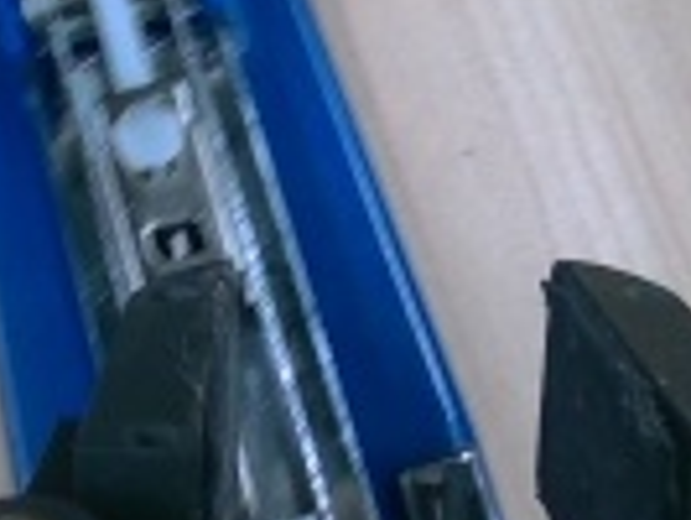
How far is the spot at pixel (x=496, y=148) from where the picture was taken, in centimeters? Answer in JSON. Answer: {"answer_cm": 15.9}
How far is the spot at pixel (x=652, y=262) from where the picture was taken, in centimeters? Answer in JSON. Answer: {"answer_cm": 15.6}
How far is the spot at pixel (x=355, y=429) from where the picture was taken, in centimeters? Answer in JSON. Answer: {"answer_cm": 13.6}
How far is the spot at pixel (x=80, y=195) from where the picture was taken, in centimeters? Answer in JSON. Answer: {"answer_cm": 13.0}
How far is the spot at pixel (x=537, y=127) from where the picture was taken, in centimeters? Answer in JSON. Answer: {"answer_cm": 16.0}
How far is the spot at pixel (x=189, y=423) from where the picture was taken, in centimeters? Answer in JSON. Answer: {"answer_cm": 7.7}
